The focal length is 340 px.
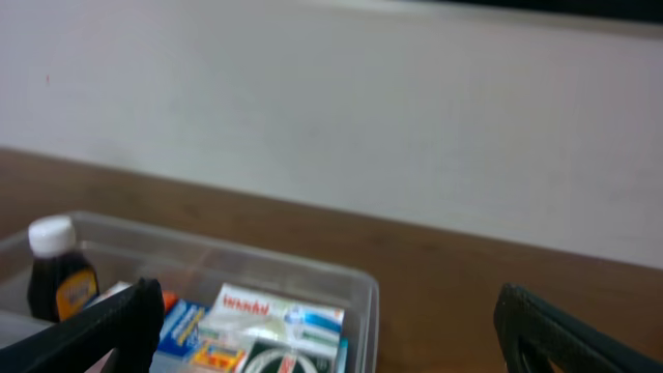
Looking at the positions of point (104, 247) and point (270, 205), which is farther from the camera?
point (270, 205)

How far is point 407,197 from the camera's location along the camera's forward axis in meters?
0.620

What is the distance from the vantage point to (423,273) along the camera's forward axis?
48.9 centimetres

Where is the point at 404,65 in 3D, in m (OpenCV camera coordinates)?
(0.124, -0.194, 0.544)

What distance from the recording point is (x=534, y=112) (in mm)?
541

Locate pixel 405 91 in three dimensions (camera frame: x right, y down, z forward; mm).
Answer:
(128, -155, 558)

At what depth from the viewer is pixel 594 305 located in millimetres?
467

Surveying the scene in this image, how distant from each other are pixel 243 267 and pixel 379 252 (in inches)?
10.22

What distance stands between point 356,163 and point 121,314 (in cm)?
55.0

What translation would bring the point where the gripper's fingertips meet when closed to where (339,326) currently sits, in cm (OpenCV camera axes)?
(1.0, 9.2, 20.6)

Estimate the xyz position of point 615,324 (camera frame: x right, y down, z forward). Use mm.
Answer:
(373, 181, 432)

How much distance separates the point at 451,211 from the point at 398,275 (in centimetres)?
20.4

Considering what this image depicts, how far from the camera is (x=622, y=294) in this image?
498mm

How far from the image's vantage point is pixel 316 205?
2.161 ft

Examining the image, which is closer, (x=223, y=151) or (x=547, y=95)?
(x=547, y=95)

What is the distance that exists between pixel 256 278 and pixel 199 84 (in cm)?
43.3

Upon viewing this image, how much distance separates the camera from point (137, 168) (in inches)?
28.01

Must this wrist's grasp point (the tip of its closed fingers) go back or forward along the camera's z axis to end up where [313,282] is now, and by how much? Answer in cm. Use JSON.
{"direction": "forward", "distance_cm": 22.3}

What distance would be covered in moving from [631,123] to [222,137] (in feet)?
2.275

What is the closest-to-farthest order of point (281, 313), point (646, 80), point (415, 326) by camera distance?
1. point (281, 313)
2. point (415, 326)
3. point (646, 80)

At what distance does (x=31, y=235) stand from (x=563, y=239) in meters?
0.749

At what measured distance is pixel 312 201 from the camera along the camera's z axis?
65.5cm

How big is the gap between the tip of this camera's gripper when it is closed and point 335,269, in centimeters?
22.0

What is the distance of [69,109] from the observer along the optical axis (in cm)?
69.9

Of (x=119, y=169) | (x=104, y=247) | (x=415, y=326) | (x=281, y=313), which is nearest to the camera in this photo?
(x=281, y=313)

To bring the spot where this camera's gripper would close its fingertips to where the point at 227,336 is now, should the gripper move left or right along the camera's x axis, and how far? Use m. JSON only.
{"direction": "left", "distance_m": 0.086}
